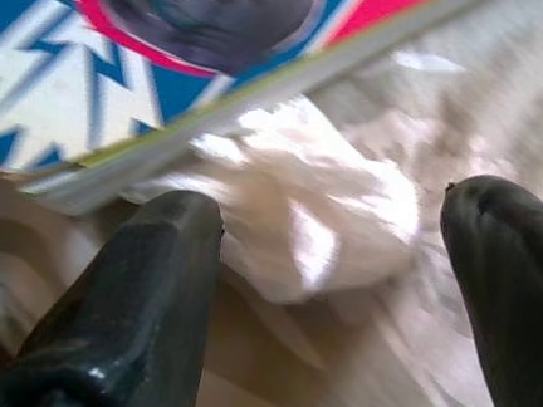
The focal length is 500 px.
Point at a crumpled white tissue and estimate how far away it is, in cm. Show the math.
Pixel: (290, 233)
Endpoints: (202, 137), (391, 274)
Size in the image = √((391 - 202)² + (274 - 137)²) = 233 px
True size ≈ 4.9 cm
Depth = focal length × true size / size in the image = 500 × 4.9 / 233 = 10.5 cm
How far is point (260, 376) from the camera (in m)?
0.107
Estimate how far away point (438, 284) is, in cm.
11.0
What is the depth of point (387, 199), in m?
0.106
